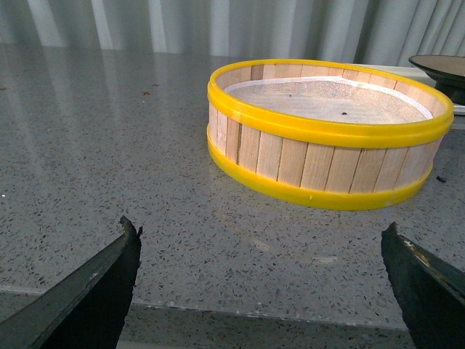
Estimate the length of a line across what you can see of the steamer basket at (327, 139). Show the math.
Physical span ≈ 18.6 cm
Opposite edges: (208, 121), (438, 148)
Span in the image = √((438 - 208)² + (148 - 121)²) = 232 px
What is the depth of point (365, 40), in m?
0.718
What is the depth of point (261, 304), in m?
0.151
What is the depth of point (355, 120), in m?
0.305
